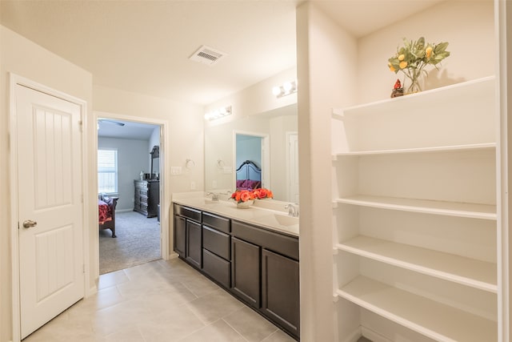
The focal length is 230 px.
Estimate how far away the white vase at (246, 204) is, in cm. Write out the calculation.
Edges: (236, 206), (253, 203)
True span ≈ 22.5 cm
Span in pixels = √((253 - 236)² + (206 - 203)²) = 17 px
Distance = focal length · true span / span in pixels = 230 · 22.5 / 17 = 304.4 cm
